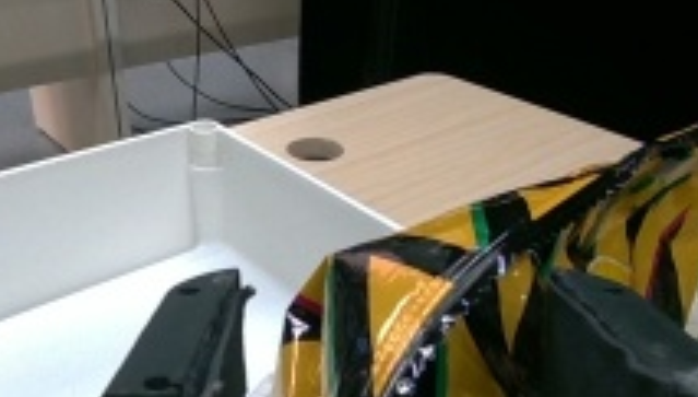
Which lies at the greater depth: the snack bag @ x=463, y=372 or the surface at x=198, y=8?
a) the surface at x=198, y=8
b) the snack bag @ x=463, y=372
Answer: a)
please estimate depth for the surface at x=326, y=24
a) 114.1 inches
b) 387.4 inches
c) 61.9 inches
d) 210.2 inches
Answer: c)
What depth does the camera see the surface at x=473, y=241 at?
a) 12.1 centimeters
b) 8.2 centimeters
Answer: a)
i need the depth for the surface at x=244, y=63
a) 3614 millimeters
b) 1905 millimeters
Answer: b)
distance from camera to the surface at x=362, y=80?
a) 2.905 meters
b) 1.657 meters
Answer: b)
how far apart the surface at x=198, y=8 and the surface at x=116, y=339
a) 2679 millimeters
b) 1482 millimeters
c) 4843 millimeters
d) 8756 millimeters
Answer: b)
